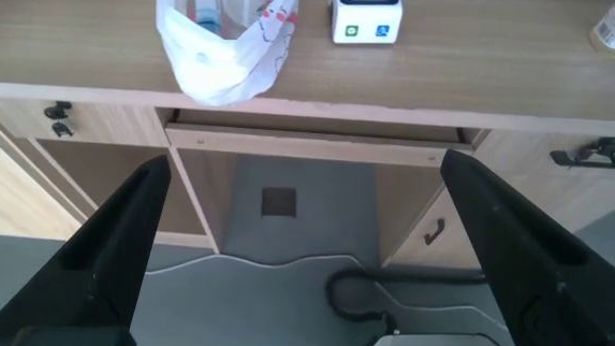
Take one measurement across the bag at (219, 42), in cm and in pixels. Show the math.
Actual size ≈ 16.6 cm
Edge pixels: (163, 42), (289, 42)
Size in the image = 289 - 163 = 126 px
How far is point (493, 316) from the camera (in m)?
1.021
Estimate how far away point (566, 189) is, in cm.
62.9
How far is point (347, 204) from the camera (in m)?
1.213
